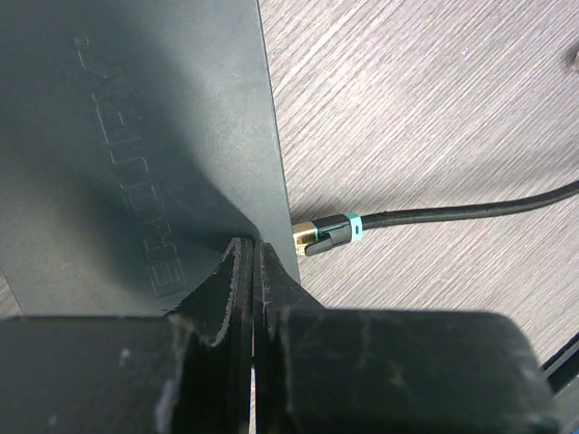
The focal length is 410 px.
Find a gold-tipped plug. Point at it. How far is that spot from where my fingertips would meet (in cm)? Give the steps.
Where the fingertips would meet: pixel (251, 248), depth ≈ 14.9 cm
Gold-tipped plug: pixel (304, 233), depth ≈ 16.8 cm
Ahead = object depth - fingertip depth = 16.8 - 14.9 = 1.9 cm
Right of the fingertips ≈ 2.2 cm
Down from the fingertips ≈ -0.4 cm
Straight-line distance = √(ahead² + right² + down²) = √(1.9² + 2.2² + (-0.4)²) = 2.9 cm
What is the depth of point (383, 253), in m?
0.207
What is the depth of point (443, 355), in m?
0.032
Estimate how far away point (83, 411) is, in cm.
2.9
